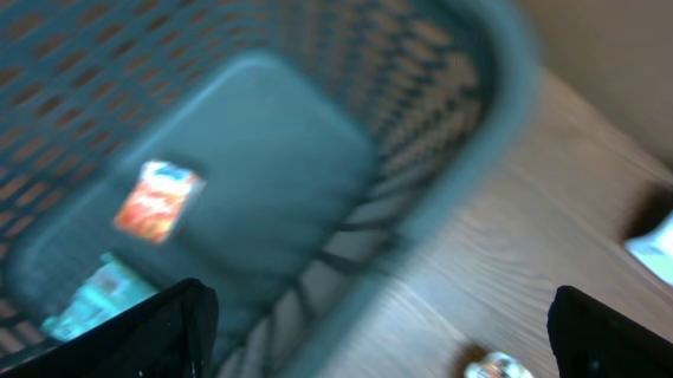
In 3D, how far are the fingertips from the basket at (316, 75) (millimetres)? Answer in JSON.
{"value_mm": 372}
